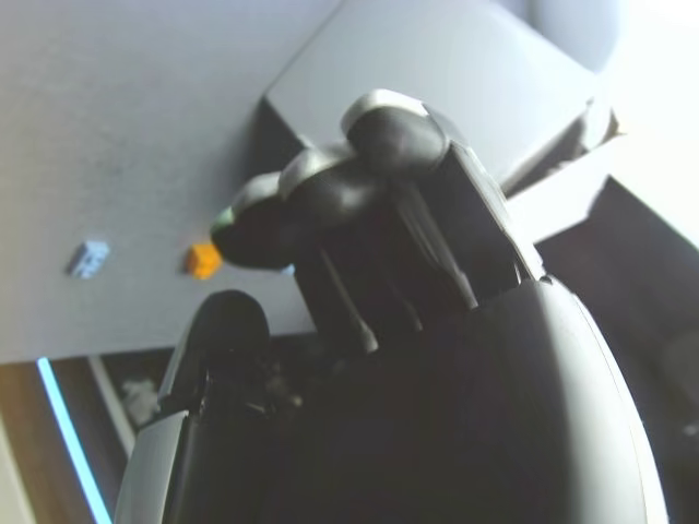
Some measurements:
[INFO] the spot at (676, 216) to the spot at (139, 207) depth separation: 0.186 m.
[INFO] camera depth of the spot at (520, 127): 0.194 m.
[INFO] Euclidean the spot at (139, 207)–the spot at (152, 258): 0.068 m.
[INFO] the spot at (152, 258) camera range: 0.337 m.
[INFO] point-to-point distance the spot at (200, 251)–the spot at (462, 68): 0.286 m.
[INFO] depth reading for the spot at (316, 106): 0.247 m.
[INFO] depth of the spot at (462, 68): 0.211 m.
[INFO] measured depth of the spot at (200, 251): 0.359 m.
